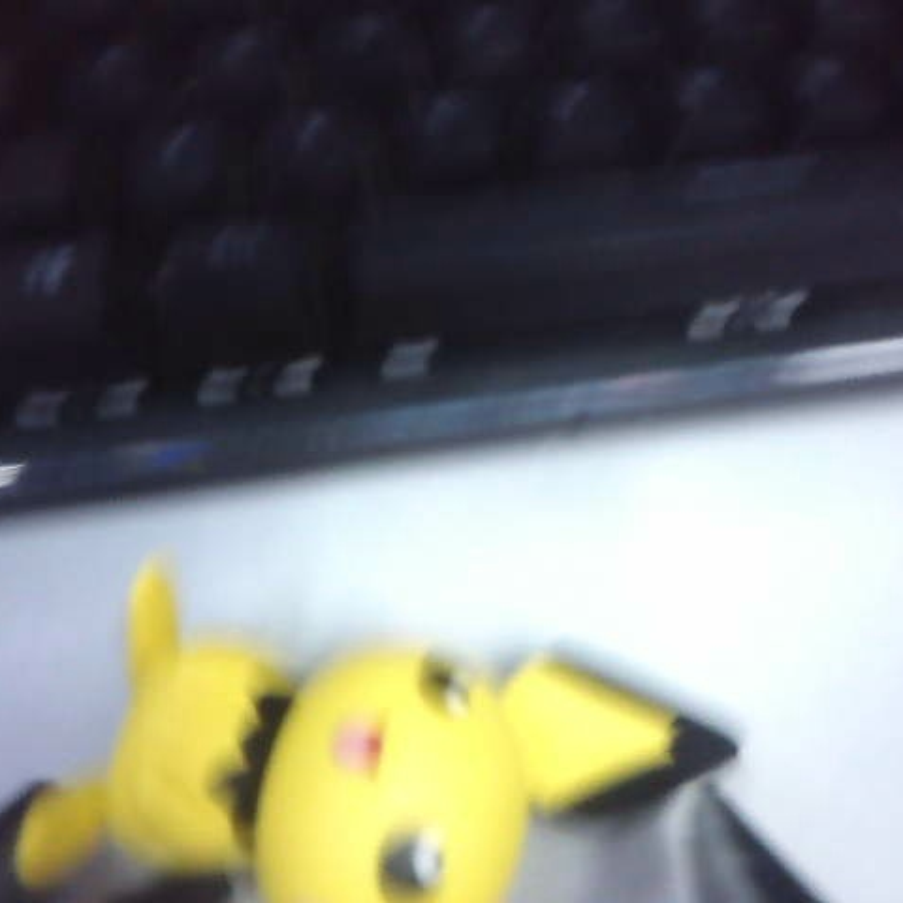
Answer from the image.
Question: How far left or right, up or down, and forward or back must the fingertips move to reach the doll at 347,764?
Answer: 1 millimetre to the left, 13 millimetres up and 7 millimetres back to reach the doll at 347,764.

